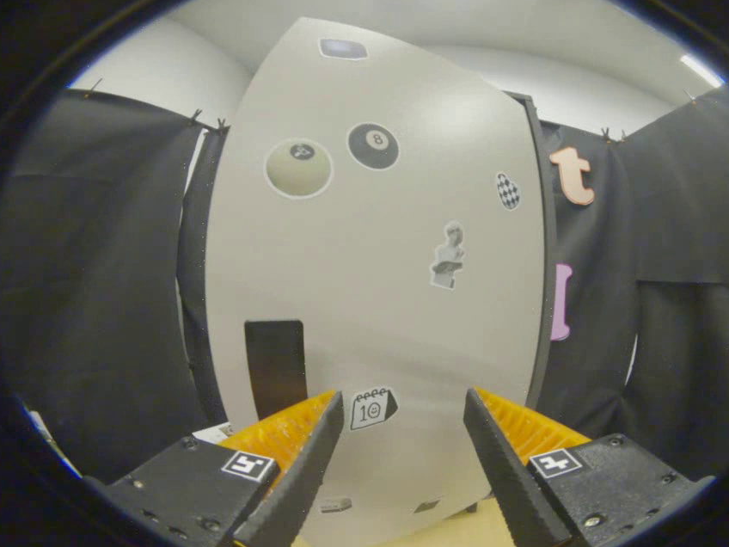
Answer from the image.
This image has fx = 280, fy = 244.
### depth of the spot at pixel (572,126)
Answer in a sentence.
Relative to the camera, the spot at pixel (572,126) sits at a depth of 80cm.

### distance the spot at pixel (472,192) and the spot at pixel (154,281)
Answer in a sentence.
The direct distance between the spot at pixel (472,192) and the spot at pixel (154,281) works out to 107cm.

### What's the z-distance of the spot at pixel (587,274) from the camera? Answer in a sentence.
The depth at the spot at pixel (587,274) is 79cm.

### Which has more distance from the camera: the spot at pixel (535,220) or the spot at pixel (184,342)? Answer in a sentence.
For the spot at pixel (184,342) versus the spot at pixel (535,220), the deeper object is the spot at pixel (184,342).

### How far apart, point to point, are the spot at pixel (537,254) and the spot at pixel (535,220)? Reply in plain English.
Straight-line distance, the spot at pixel (537,254) to the spot at pixel (535,220): 5cm.

